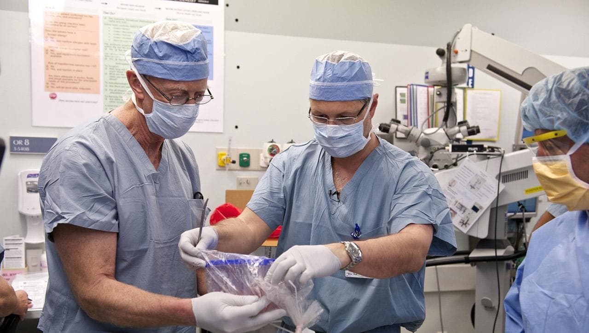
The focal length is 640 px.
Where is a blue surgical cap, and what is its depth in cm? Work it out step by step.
Pixel: (170, 51)
Edge pixels: (132, 44), (208, 59)
Span in the image = √((208 − 132)² + (59 − 44)²) = 77 px
Actual span ≈ 18.3 cm
Depth = focal length × actual span / span in the image = 640 × 18.3 / 77 = 152.1 cm
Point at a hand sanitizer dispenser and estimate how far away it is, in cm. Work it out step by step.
Pixel: (31, 205)
Edge pixels: (25, 170), (36, 243)
Span in the image = √((36 − 25)² + (243 − 170)²) = 74 px
Actual span ≈ 30.3 cm
Depth = focal length × actual span / span in the image = 640 × 30.3 / 74 = 262.1 cm
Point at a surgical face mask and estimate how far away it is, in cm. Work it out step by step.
Pixel: (166, 115)
Edge pixels: (134, 94), (187, 129)
Span in the image = √((187 − 134)² + (129 − 94)²) = 64 px
Actual span ≈ 15.9 cm
Depth = focal length × actual span / span in the image = 640 × 15.9 / 64 = 159.0 cm
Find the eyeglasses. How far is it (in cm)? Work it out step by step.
Pixel: (184, 98)
Edge pixels: (143, 77), (210, 101)
Span in the image = √((210 − 143)² + (101 − 77)²) = 71 px
Actual span ≈ 17.6 cm
Depth = focal length × actual span / span in the image = 640 × 17.6 / 71 = 158.6 cm
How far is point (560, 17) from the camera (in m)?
3.38
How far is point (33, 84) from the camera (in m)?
2.67
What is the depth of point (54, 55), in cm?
269.6
